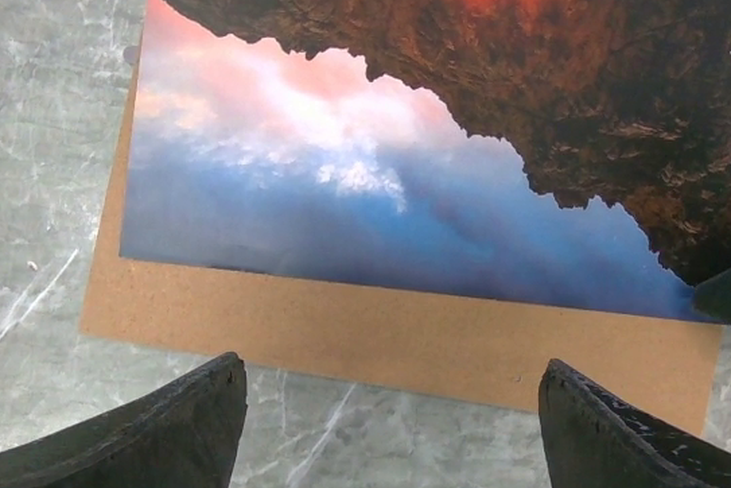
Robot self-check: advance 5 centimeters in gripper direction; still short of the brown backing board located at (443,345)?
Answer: Yes
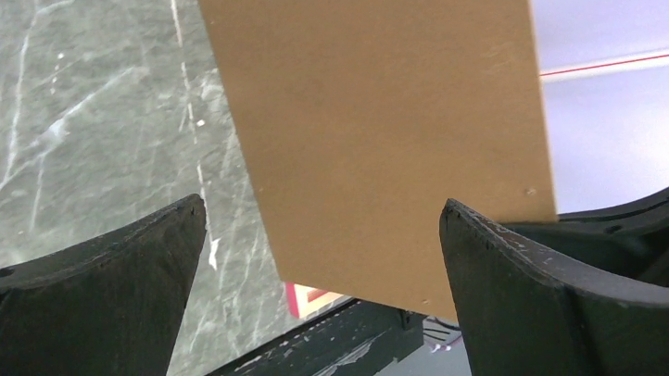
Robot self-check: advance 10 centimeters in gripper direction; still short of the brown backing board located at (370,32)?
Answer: Yes
